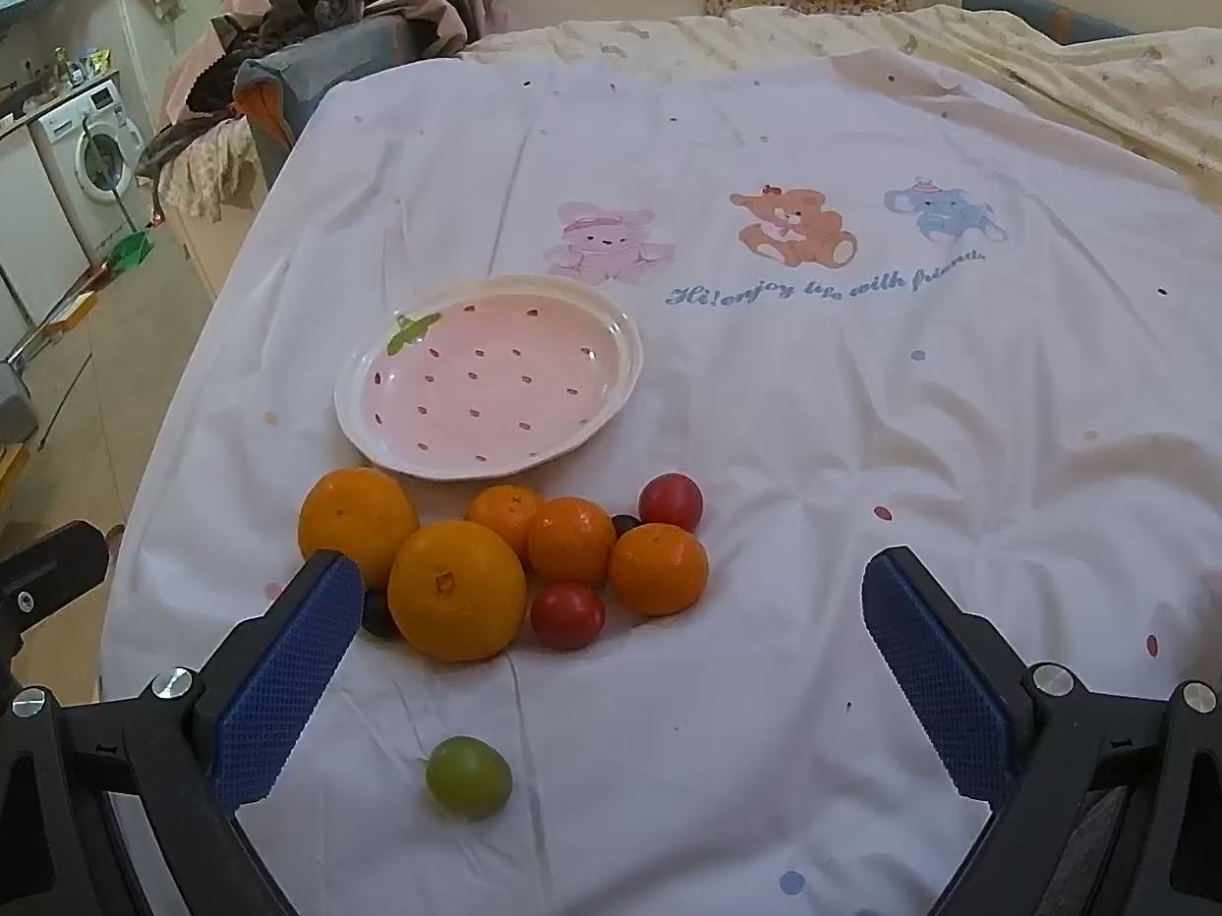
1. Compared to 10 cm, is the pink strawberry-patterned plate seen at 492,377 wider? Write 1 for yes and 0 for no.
1
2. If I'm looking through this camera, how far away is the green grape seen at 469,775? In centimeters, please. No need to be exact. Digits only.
18
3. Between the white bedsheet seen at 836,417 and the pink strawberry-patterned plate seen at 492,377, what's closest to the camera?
white bedsheet
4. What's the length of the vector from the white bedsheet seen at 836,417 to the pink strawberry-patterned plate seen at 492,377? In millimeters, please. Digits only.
223
